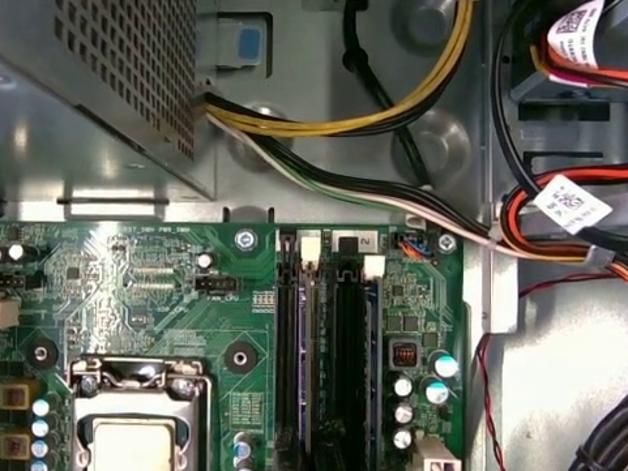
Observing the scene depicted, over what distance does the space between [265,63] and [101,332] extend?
121 millimetres

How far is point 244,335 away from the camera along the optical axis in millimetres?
187

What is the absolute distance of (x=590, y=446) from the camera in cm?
14.7

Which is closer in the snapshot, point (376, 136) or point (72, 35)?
point (72, 35)

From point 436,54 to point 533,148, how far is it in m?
0.051

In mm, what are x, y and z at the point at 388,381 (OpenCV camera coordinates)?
(25, 51, 180)

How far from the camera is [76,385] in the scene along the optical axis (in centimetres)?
18.0

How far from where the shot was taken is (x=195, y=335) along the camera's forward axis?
0.186m

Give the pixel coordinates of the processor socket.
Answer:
(136, 452)

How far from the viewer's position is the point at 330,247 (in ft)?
0.603

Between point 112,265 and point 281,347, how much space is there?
0.230 ft

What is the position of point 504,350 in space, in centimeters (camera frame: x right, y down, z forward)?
(7.2, 4.4, 20.2)

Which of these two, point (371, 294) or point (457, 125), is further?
point (457, 125)

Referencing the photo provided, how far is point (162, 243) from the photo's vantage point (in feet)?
0.618

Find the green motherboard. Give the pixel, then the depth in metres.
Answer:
[158, 295], 0.187 metres

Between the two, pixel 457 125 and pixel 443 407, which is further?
pixel 457 125

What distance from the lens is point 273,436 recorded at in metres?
0.182

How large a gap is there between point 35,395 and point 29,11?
0.532ft

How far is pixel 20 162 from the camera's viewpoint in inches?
4.57
